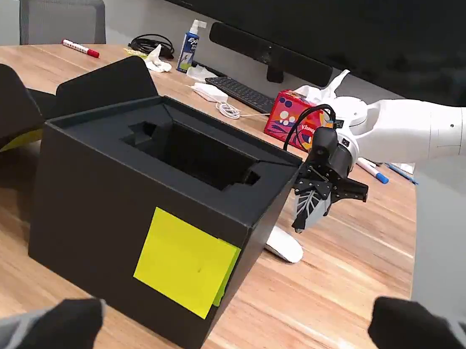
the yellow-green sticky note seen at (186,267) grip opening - 0.080 m.
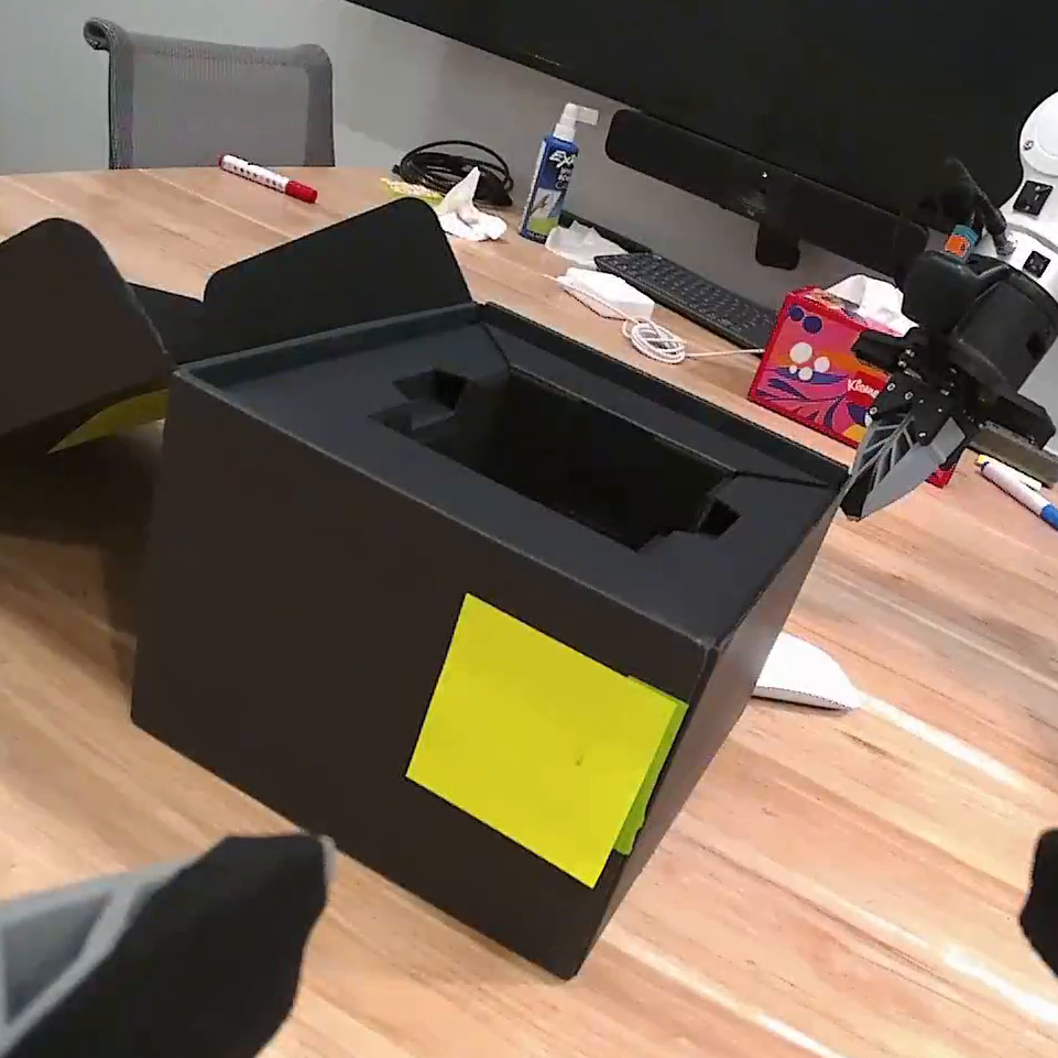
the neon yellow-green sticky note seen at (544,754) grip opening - 0.081 m.
